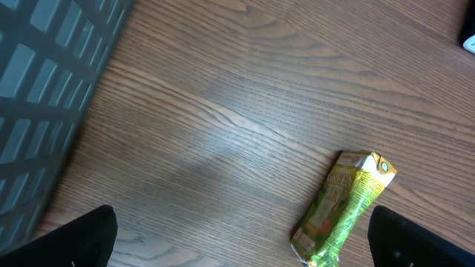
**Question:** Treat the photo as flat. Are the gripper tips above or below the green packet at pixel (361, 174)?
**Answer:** below

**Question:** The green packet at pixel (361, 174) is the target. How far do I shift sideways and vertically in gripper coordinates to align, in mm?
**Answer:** 125 mm right, then 72 mm down

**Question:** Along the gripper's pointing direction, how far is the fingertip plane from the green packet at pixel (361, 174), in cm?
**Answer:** ~13.0 cm

